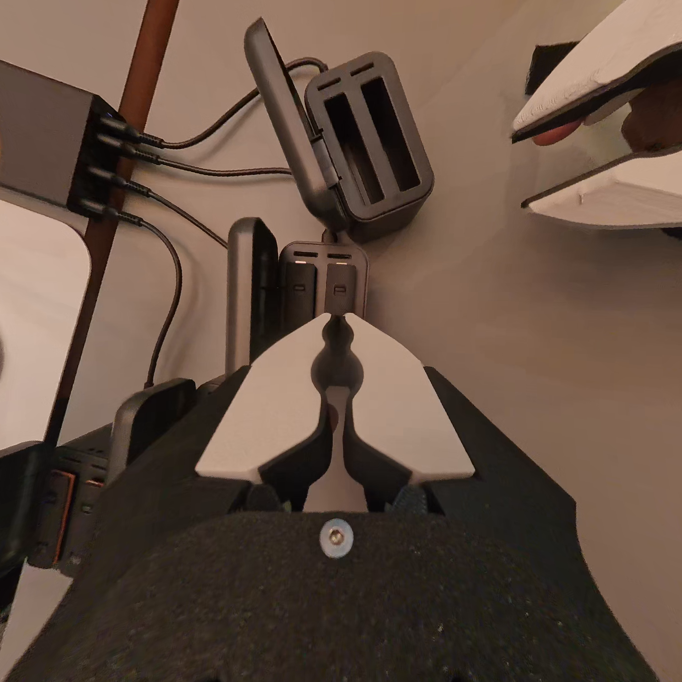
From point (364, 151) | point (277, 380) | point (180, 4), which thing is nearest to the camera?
point (277, 380)

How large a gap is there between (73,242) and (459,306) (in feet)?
0.884

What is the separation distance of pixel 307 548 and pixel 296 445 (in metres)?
0.023

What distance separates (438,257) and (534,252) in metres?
0.065

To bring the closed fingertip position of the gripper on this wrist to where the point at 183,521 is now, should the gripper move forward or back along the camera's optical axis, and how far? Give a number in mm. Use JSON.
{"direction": "back", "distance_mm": 89}

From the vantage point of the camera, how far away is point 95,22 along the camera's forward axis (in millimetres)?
187

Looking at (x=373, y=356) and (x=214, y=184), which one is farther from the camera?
(x=214, y=184)

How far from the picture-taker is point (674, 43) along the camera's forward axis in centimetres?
7.1

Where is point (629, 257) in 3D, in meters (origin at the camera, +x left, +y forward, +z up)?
(-0.196, 0.194, 0.057)

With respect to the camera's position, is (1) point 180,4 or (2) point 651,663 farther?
(2) point 651,663

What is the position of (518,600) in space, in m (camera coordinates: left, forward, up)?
(-0.027, 0.043, -0.039)

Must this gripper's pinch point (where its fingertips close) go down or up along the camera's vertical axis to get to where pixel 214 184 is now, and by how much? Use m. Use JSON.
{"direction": "up", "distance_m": 0.098}

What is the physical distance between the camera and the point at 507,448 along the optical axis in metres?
0.069

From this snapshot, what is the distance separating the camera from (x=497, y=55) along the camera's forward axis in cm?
18.5

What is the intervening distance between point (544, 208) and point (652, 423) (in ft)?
0.712

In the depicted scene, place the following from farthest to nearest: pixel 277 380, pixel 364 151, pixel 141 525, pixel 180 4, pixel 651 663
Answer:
pixel 651 663 → pixel 180 4 → pixel 364 151 → pixel 277 380 → pixel 141 525

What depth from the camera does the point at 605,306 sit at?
198mm

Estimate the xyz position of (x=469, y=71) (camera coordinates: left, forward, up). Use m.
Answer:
(-0.084, 0.187, 0.176)

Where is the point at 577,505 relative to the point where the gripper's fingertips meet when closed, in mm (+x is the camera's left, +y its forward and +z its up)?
(-175, 67, -131)

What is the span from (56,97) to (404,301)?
0.794 ft

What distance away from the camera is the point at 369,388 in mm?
86

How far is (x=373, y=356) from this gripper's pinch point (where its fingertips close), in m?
0.048

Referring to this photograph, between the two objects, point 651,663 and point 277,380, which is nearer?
point 277,380

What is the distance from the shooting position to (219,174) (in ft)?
0.610

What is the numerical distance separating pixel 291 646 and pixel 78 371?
25.0 centimetres

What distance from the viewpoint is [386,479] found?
68 millimetres

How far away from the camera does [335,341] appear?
0.411ft
